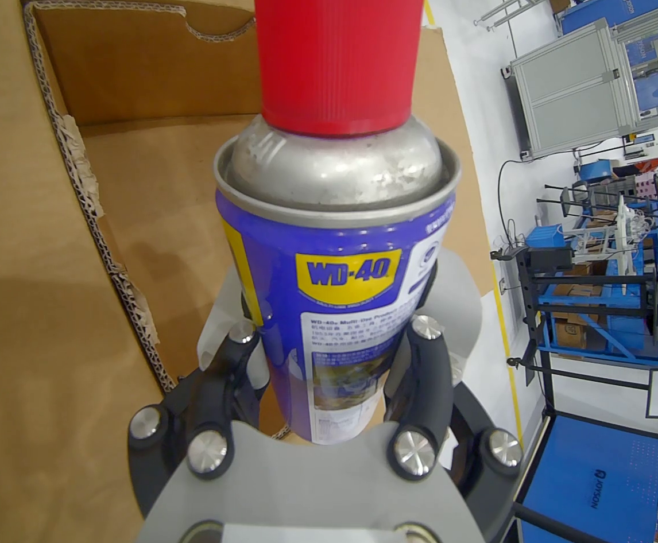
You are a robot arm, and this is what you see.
At what distance from the camera does the point at [426, 79] appear?
A) 141 mm
B) 270 mm
C) 74 mm
B
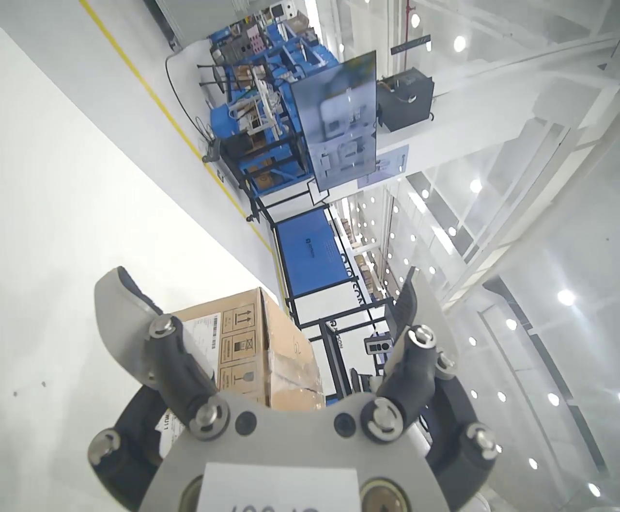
At what distance from the camera does the point at [287, 336] appear?
A) 719 mm
B) 391 mm
B
